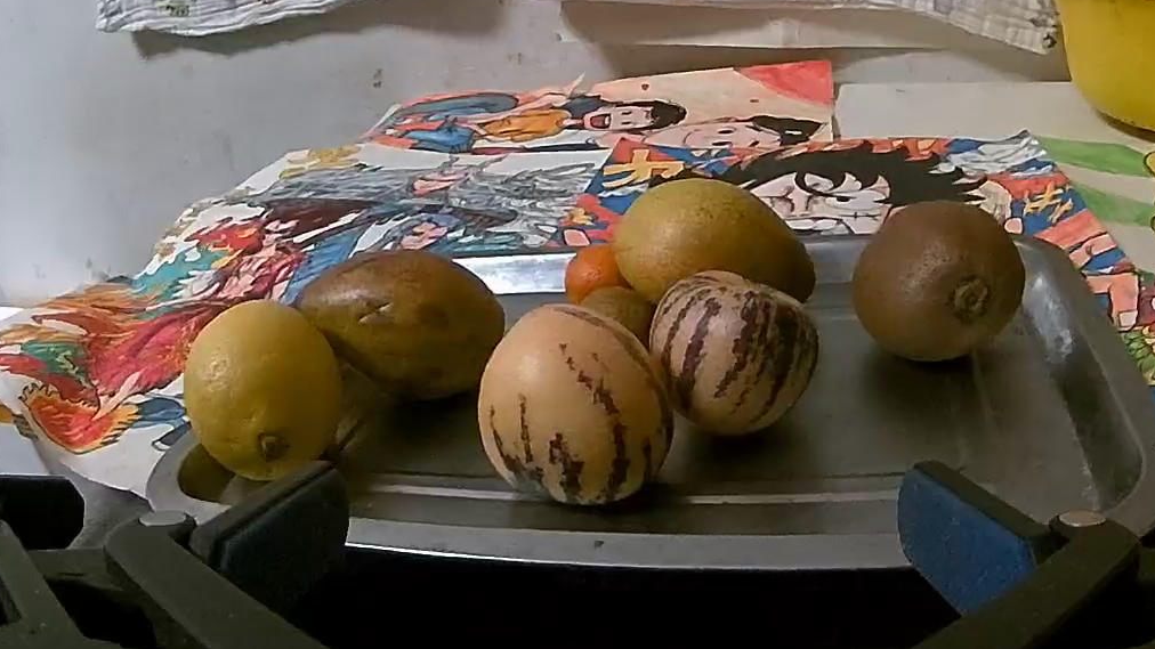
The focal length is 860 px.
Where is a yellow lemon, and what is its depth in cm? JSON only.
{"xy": [263, 388], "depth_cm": 24.1}
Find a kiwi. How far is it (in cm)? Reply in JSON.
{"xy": [939, 297], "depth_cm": 24.9}
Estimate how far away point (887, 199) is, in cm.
42.8
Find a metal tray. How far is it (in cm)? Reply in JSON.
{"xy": [1105, 391], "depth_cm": 21.2}
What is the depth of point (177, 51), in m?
0.830
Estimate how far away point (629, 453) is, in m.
0.217
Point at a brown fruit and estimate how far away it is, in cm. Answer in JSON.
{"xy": [403, 319], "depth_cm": 27.7}
